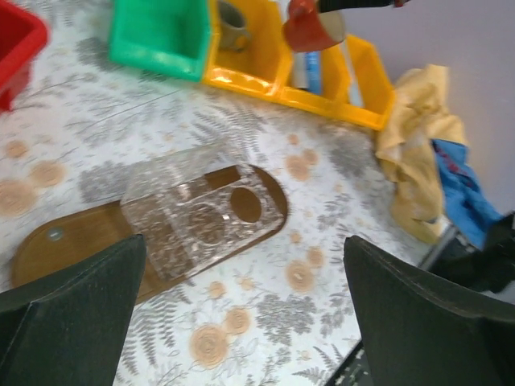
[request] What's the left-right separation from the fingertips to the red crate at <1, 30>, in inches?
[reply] 10 in to the left
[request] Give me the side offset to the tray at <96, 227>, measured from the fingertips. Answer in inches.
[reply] 6 in to the left
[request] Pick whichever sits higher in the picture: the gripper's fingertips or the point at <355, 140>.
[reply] the point at <355, 140>
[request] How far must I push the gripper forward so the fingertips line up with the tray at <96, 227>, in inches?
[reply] 4 in
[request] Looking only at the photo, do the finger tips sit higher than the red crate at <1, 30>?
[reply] no
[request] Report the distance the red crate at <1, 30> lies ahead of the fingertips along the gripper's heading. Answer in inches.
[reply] 10 in
